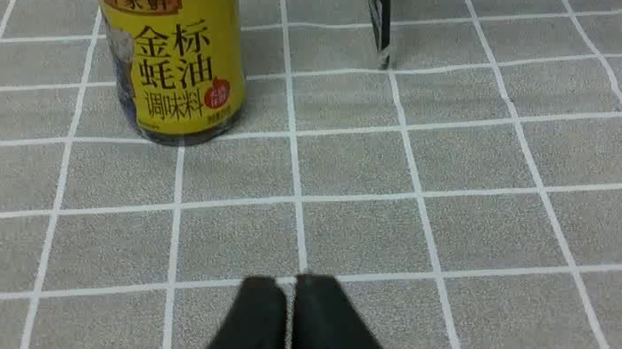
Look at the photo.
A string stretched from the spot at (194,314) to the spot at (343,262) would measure 59 millimeters.
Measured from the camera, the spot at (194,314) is 286 millimeters away.
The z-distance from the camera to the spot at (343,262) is 304 millimeters.
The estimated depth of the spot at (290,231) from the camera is 315 millimeters.
